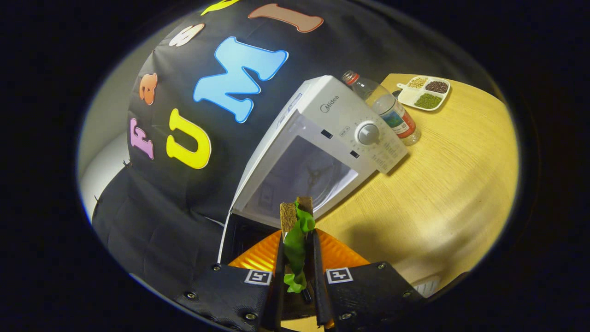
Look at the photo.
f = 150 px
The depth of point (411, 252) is 6.3 in.
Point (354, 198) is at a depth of 13.3 in.
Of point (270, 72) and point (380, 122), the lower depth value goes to point (380, 122).
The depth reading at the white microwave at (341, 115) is 7.5 in.
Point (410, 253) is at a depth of 6.3 in.
